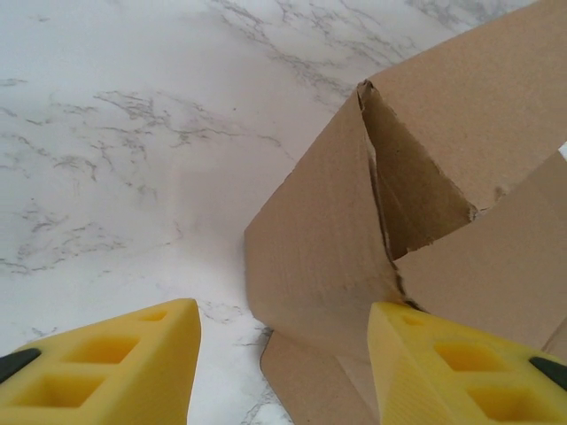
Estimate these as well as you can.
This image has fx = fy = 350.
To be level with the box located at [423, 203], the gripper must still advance 0.018 meters.
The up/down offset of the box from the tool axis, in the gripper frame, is 0.027 meters up.
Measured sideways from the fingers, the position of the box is 0.038 meters to the right.
